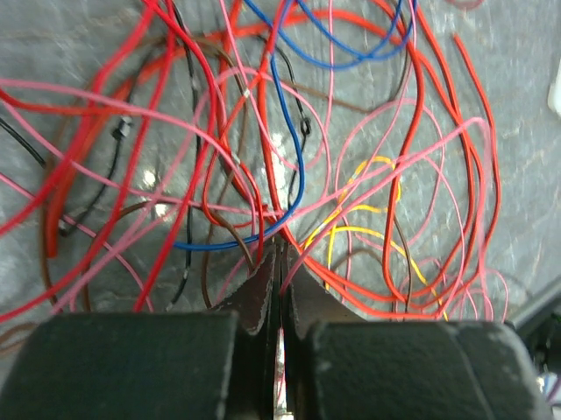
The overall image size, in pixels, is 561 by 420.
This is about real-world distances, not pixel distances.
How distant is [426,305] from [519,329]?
0.20 m

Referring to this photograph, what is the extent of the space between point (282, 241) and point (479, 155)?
0.19m

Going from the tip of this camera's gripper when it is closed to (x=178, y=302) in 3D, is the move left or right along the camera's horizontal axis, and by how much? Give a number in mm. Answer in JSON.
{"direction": "left", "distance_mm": 38}

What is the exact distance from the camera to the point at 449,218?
23.9 cm

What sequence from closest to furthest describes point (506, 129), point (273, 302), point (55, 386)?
point (55, 386), point (273, 302), point (506, 129)

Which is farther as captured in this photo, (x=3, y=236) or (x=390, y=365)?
(x=3, y=236)

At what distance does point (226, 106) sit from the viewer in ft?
0.42

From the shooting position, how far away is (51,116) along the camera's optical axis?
97 millimetres

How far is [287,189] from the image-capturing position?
151mm

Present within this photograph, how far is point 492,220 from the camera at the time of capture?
0.28m

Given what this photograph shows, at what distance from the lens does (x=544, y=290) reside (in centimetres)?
39.6

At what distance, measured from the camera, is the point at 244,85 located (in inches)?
5.19

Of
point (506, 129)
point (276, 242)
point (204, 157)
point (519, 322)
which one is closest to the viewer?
point (204, 157)

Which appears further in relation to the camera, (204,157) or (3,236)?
(204,157)

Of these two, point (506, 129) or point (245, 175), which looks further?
point (506, 129)

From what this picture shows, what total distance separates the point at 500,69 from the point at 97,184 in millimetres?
289

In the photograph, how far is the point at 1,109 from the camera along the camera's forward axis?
91 millimetres

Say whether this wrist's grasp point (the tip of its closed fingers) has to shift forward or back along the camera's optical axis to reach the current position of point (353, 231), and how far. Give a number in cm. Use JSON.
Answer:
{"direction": "forward", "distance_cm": 3.2}

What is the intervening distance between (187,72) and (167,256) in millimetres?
66

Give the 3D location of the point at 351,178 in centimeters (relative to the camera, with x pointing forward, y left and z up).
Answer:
(17.5, -3.4, 1.7)

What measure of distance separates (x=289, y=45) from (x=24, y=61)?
0.09 meters

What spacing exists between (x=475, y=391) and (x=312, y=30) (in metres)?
0.15

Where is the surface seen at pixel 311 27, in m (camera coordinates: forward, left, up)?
(0.148, -0.011, 0.080)

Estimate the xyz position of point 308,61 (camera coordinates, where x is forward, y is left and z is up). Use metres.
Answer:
(0.149, -0.010, 0.065)

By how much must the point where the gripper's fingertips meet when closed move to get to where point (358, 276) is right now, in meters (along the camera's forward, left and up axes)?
(0.039, -0.041, -0.017)

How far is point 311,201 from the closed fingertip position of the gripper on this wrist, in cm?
2.9

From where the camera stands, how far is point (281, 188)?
0.489 ft
